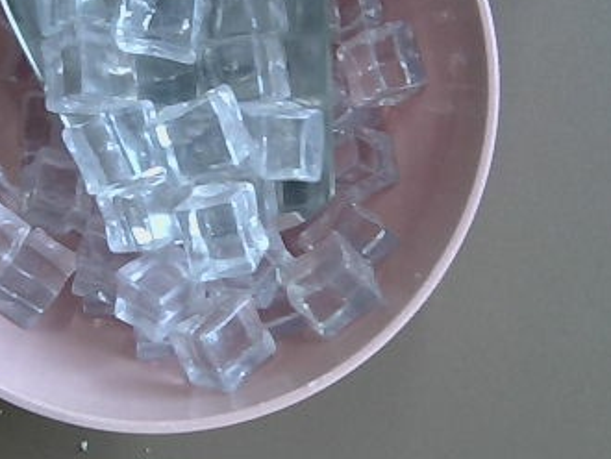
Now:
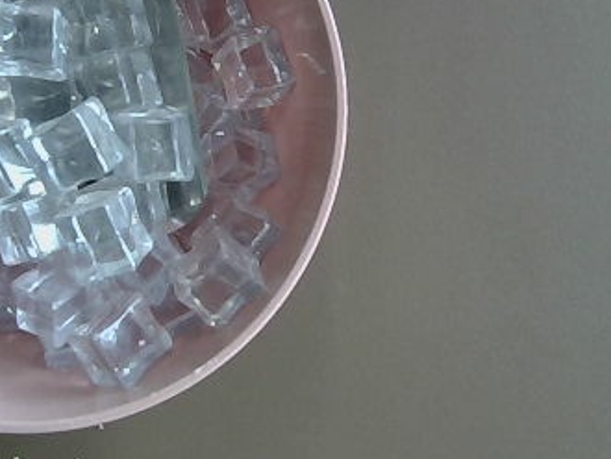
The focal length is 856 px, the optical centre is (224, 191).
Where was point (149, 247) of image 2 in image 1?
[264, 246]
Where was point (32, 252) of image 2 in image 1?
[143, 242]
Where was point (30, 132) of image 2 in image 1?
[153, 115]
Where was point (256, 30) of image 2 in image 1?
[387, 24]
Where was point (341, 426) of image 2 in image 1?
[424, 445]
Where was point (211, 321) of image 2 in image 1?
[319, 328]
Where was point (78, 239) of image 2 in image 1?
[192, 232]
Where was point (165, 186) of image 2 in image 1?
[286, 183]
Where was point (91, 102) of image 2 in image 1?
[222, 90]
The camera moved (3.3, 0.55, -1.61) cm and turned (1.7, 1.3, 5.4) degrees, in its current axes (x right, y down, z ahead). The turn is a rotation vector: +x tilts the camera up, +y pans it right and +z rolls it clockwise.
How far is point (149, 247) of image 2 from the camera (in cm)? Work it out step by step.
In image 1: (264, 246)
Lens distortion: small
Corrected for the turn = (264, 246) rotated by (-1.7, -1.3, -5.4) degrees = (251, 268)
Parallax in x = 251 − 149 = 102 px
Pixels from centre = 251 − 224 = 27 px
Depth = (focal length × move right − pixels from centre × move ahead) ÷ parallax = (856 × 3.3 − 27 × (-1.61)) ÷ 102 = (2824.8 − (-43.47)) ÷ 102 = 2868.27 ÷ 102 = 28.1 cm
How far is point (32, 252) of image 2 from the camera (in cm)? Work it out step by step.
In image 1: (143, 242)
Lens distortion: small
Corrected for the turn = (143, 242) rotated by (-1.7, -1.3, -5.4) degrees = (130, 276)
Parallax in x = 130 − 32 = 98 px
Pixels from centre = 130 − 224 = -94 px
Depth = (focal length × move right − pixels from centre × move ahead) ÷ parallax = (856 × 3.3 − (-94) × (-1.61)) ÷ 98 = (2824.8 − 151.34) ÷ 98 = 2673.46 ÷ 98 = 27.3 cm
